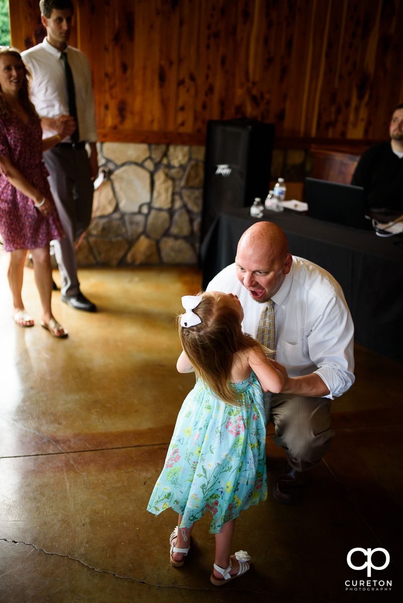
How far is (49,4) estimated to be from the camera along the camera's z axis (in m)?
2.82

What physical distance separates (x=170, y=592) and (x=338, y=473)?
86cm

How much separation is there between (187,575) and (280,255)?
106 cm

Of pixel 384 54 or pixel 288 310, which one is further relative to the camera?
pixel 384 54

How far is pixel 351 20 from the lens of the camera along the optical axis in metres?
4.18

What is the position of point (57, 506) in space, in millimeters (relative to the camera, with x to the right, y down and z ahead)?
(-517, 735, 1741)

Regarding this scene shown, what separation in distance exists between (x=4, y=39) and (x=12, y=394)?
2803 mm

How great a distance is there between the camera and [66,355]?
276 centimetres

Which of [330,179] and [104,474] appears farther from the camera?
[330,179]

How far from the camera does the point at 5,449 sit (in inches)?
79.1

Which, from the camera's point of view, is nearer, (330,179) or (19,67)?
(19,67)

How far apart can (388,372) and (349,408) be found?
51 centimetres

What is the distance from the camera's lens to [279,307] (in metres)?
1.74

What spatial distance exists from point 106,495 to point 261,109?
352cm

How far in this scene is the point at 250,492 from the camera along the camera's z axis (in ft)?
4.84

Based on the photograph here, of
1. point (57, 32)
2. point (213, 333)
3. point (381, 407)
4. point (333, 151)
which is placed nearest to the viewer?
point (213, 333)

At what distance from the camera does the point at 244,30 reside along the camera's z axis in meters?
3.97

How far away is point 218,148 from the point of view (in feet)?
12.9

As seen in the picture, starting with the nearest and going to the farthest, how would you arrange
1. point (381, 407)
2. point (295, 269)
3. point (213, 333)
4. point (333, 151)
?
point (213, 333) → point (295, 269) → point (381, 407) → point (333, 151)

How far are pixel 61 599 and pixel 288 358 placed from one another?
105 centimetres

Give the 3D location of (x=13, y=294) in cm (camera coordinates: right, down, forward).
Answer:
(-117, -5, 303)

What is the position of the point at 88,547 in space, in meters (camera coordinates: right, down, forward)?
(-0.37, 0.80, 1.59)

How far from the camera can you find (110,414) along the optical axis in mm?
2275
